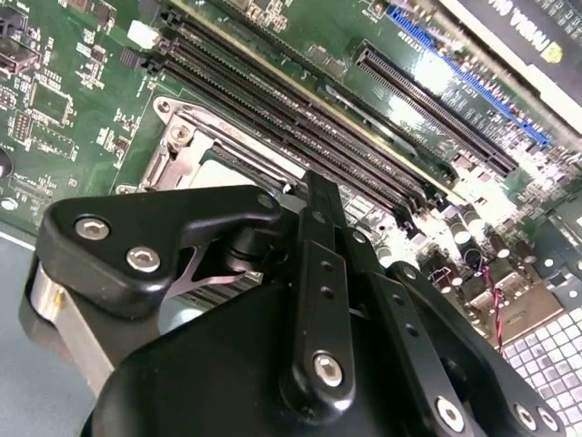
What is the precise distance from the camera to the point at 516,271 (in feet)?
0.62

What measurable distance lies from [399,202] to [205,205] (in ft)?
0.39

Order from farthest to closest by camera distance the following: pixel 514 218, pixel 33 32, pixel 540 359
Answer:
pixel 540 359, pixel 514 218, pixel 33 32

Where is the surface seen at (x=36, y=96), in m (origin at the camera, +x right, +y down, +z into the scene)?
(-0.116, -0.055, 0.164)

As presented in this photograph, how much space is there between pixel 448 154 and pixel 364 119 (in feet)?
0.18

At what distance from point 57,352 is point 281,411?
0.185 ft

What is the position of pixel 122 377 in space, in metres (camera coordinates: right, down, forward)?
(-0.025, 0.024, 0.054)

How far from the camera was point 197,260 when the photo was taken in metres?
0.10

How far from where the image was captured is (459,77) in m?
0.15

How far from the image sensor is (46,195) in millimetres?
196

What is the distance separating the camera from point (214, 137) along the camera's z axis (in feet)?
0.54

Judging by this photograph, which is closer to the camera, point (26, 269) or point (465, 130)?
point (465, 130)

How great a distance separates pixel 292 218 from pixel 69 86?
0.12 meters

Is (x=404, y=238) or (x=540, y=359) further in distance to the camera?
(x=540, y=359)

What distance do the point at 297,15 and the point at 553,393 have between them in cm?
31.1

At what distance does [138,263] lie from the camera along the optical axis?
70mm

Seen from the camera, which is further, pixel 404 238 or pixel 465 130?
pixel 404 238

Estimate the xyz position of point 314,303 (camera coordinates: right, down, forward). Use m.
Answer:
(0.005, 0.018, 0.076)

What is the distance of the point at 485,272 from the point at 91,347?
18.2 cm

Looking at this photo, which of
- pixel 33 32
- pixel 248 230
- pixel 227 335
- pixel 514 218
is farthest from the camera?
pixel 514 218

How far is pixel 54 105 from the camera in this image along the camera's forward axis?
16.6cm

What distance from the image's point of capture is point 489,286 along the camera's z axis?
192 mm

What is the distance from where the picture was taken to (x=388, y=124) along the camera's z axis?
160 millimetres
